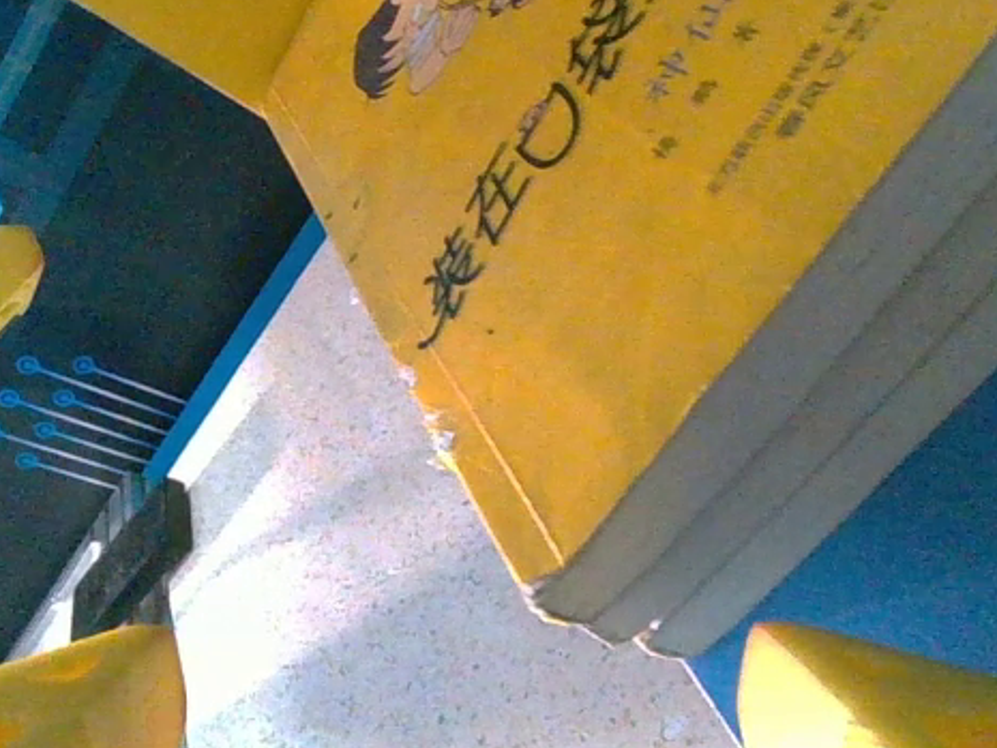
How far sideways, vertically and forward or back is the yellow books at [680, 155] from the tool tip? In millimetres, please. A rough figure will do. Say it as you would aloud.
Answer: Right by twenty-eight millimetres; up by forty-eight millimetres; forward by thirty-eight millimetres
